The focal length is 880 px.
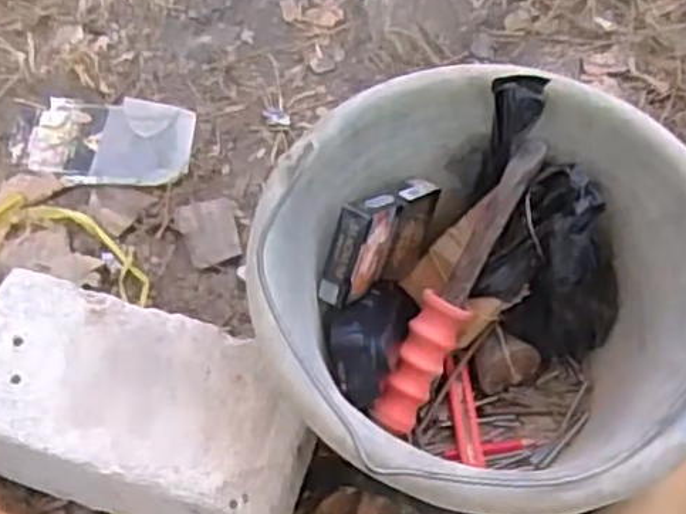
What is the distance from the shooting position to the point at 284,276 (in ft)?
1.510

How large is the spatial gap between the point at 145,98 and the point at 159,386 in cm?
30.1

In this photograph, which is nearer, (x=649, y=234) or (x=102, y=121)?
(x=649, y=234)

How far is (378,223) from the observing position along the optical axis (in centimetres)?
50.0

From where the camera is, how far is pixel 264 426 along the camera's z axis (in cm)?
47.9

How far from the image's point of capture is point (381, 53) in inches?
28.59

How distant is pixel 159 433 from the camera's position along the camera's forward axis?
473 millimetres

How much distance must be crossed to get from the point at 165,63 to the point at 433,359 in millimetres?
355

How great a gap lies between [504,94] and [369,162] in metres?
0.088

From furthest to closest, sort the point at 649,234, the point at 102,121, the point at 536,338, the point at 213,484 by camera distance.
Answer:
the point at 102,121 > the point at 536,338 > the point at 649,234 > the point at 213,484

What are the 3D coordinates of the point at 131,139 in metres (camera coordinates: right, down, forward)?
(-0.162, -0.090, 0.674)

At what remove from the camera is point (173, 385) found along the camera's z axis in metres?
0.486

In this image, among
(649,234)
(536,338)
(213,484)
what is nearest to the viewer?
(213,484)

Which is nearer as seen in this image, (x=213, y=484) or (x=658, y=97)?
(x=213, y=484)

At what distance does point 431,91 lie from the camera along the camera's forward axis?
515mm

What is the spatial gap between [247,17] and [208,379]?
1.224 ft

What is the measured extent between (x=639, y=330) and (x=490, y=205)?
11.9cm

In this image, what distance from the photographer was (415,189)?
1.775 ft

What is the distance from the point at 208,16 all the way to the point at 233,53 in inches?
2.09

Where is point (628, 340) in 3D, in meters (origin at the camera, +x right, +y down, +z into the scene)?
(0.178, 0.052, 0.546)

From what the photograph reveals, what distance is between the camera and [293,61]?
72.4 centimetres

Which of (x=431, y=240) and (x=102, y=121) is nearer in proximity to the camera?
(x=431, y=240)

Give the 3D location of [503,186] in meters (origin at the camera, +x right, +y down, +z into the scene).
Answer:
(0.098, -0.043, 0.537)
